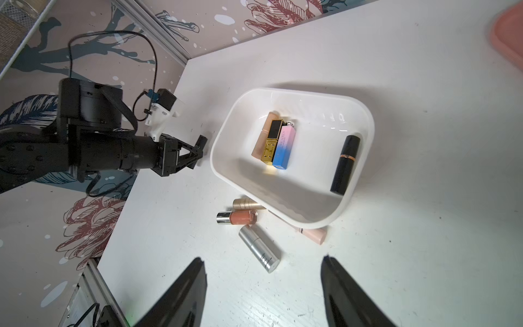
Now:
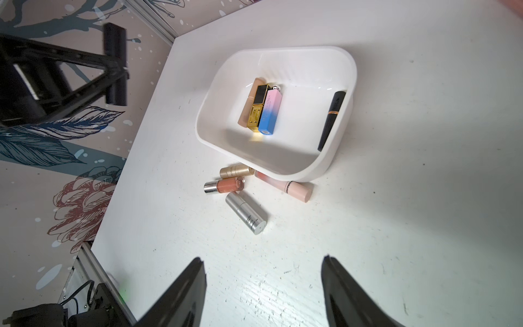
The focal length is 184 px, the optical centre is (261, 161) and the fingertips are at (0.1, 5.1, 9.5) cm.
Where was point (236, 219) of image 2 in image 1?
[249, 254]
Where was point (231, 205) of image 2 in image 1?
[245, 239]
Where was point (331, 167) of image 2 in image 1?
[345, 210]
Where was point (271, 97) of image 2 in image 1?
[285, 133]
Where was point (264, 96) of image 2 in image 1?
[278, 132]
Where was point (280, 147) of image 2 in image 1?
[293, 184]
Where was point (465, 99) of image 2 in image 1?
[479, 156]
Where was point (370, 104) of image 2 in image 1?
[384, 149]
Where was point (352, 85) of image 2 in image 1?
[370, 136]
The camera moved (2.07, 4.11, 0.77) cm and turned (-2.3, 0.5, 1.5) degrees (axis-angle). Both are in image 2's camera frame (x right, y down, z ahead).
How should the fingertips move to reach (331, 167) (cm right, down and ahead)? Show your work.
Match in image 1: (345, 210)
Lens distortion: small, but non-square pixels can throw off triangulation
Depth by eye ≈ 24.3 cm
Right of the camera = (x - centre x) * depth / focal length = (331 - 261) * 24.3 / 184 = 9.2 cm
Down from the camera = (y - centre y) * depth / focal length = (167 - 161) * 24.3 / 184 = 0.8 cm
Offset = (right, down, depth) - fingertips = (9.2, 0.8, 24.3) - (0.1, 5.1, 9.5) = (9.1, -4.3, 14.8) cm
Would the fingertips close on that exact spot? no
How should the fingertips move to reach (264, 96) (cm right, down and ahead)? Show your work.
Match in image 1: (278, 132)
Lens distortion: small, but non-square pixels can throw off triangulation
Depth by eye ≈ 31.0 cm
Right of the camera ≈ 0.5 cm
Down from the camera ≈ -10.3 cm
Offset = (right, down, depth) - fingertips = (0.5, -10.3, 31.0) - (0.1, 5.1, 9.5) = (0.4, -15.4, 21.5) cm
Would the fingertips close on that exact spot? no
